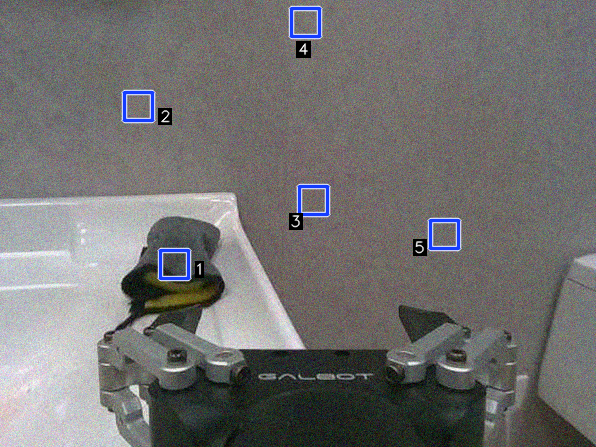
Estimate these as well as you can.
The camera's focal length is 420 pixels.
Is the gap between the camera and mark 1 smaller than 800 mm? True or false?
true
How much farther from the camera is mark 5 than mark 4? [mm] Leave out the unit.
187
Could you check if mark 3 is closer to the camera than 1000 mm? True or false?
true
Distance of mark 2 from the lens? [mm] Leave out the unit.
549
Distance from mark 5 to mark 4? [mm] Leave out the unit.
437
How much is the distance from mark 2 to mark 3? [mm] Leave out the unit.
296
